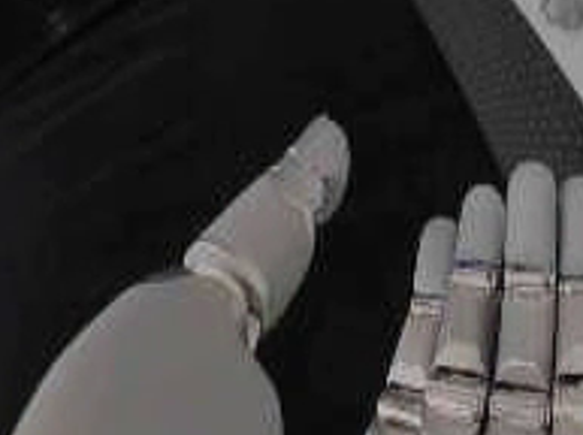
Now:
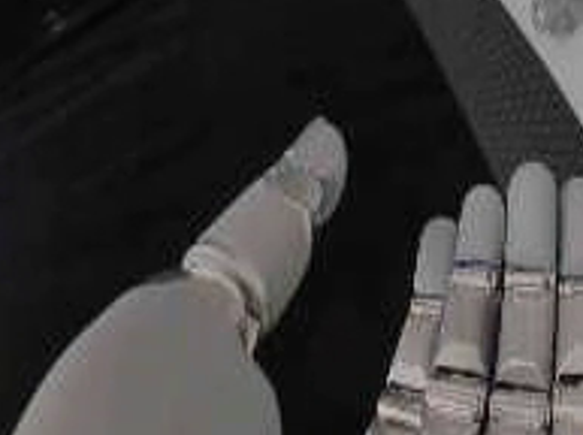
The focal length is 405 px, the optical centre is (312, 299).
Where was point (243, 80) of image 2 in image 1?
[247, 78]
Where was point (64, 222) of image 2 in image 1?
[69, 222]
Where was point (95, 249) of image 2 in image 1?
[100, 249]
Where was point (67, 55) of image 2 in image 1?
[71, 56]
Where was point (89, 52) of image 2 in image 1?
[92, 53]
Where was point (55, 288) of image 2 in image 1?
[61, 289]
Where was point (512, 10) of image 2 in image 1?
[520, 4]
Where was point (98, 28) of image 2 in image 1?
[101, 29]
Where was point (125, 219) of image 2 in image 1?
[130, 219]
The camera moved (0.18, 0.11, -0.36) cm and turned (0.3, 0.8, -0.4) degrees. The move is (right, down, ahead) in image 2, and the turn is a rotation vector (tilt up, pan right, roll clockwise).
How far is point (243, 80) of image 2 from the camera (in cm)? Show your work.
In image 1: (247, 78)
Lens distortion: too large to triangulate
Depth by eye ≈ 93.0 cm
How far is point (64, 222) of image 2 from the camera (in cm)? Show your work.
In image 1: (69, 222)
Lens distortion: too large to triangulate
Depth by eye ≈ 93.1 cm
